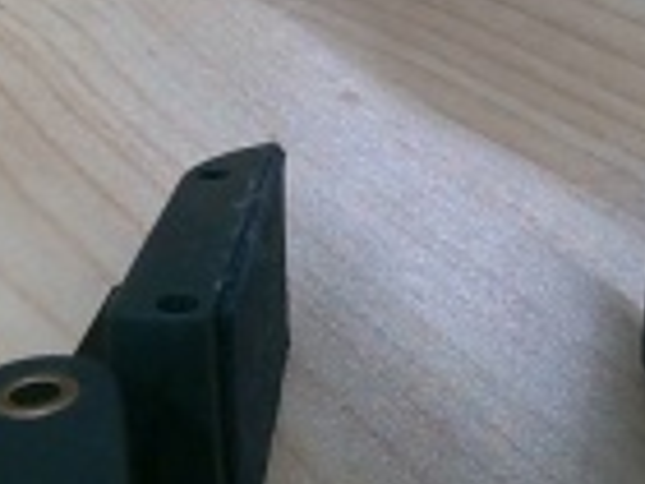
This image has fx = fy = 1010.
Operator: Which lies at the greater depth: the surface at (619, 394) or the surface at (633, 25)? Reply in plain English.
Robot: Depth comparison of the surface at (619, 394) and the surface at (633, 25): the farther is the surface at (633, 25).
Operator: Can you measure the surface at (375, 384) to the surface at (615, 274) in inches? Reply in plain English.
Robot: In the real scene, the surface at (375, 384) and the surface at (615, 274) are separated by 1.2 in, point to point.
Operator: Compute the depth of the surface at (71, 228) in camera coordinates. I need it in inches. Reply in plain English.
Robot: The distance between the lens and the surface at (71, 228) is 4.6 in.
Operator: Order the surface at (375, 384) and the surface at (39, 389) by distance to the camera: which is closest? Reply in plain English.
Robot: The surface at (375, 384) and the surface at (39, 389) differ in depth, and the closer of them is the surface at (39, 389).
